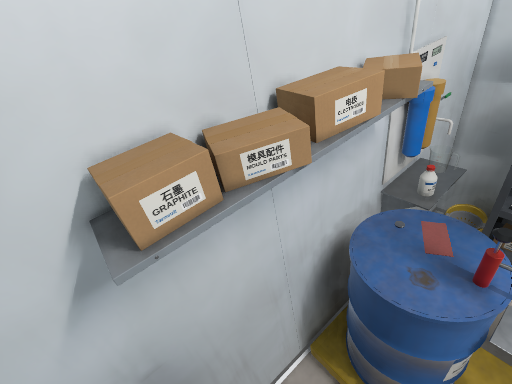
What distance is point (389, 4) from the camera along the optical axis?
3.406ft

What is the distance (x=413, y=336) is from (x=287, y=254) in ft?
1.877

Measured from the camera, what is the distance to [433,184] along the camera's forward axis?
4.811 ft

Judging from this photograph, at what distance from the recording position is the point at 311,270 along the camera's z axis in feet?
4.739

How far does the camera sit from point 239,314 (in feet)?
3.829

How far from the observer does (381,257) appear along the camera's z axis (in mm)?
1127

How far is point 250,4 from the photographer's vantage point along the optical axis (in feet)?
2.254

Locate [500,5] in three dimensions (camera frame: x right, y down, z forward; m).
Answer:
(1.526, -1.164, 1.640)

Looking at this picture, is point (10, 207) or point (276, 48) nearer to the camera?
point (10, 207)

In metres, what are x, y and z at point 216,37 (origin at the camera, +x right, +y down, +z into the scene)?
(-0.100, -0.390, 0.663)

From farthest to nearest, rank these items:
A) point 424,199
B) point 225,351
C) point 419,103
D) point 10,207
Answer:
1. point 424,199
2. point 419,103
3. point 225,351
4. point 10,207

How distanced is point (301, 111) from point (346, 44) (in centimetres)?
44.2

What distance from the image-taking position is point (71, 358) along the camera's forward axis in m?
0.735

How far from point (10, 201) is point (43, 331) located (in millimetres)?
360

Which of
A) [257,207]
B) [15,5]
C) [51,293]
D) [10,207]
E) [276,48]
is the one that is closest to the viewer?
[15,5]

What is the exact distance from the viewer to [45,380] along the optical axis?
0.710 metres

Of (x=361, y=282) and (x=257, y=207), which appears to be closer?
(x=257, y=207)

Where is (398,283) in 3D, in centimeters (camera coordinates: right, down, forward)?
(55.3, 35.5, 101.9)

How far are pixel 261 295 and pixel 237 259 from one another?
311 mm

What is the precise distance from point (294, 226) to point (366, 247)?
0.337 m

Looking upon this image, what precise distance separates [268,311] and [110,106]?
1.145m

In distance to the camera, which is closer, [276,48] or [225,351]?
[276,48]

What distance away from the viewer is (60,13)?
0.474 m
